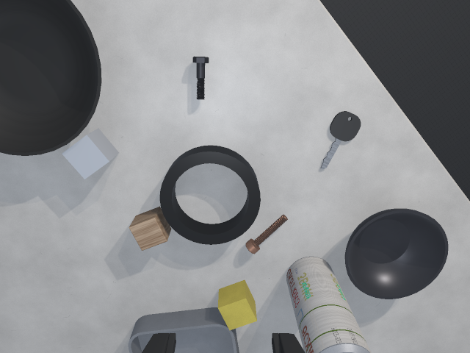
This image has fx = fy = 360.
Prompt: How far left or right should I steer the arm to line up with the bolt at column 255, row 243 in millimetres? Digits only. Use signs: + is right.
Response: +31

Prompt: What distance along the pointing axis separates the jaws from the bolt at column 200, row 75 in millimetres? Digits only.
Response: 244

Prompt: I need to center on the roll of tape at column 203, row 229. Shift left or right?
Response: left

Prompt: How far to go forward till I'm level with the bolt at column 255, row 243 in millimetres? Digits only.
Response: 240

Prompt: Which lies nearer to the arm's fingertips, the cube at column 90, row 153 or the can at column 322, row 309?
Response: can

Prompt: What's the hand-relative offset to the key at column 341, row 132 in millimetres? Digits only. Count right and down and forward as positive.
Response: [+114, -11, +249]

Prompt: How far must you still advance to be level with the block at column 236, row 305 in millimetres? Digits only.
Response: 217

